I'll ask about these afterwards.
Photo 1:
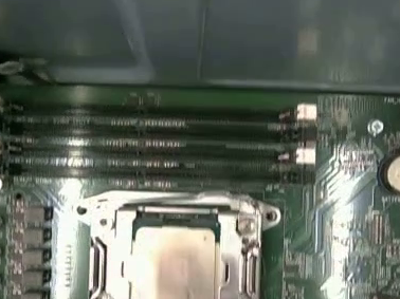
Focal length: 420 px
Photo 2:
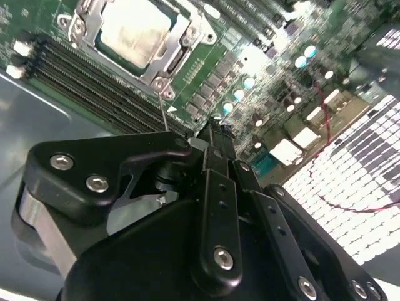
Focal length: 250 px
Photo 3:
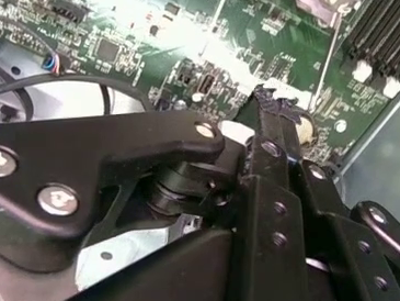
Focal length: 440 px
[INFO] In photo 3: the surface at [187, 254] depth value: 7.8 centimeters
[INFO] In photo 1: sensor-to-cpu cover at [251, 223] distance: 20.2 centimeters
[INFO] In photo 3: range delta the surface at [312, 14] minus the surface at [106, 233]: 13.3 centimeters
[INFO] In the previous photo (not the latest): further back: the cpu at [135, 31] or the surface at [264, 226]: the cpu at [135, 31]
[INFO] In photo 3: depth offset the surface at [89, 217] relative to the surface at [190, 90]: -19.0 centimeters
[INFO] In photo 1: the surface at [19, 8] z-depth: 13.8 centimeters
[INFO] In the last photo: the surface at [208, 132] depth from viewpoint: 11.6 centimeters
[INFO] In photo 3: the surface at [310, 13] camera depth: 23.2 centimeters
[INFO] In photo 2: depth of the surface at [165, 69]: 19.3 centimeters
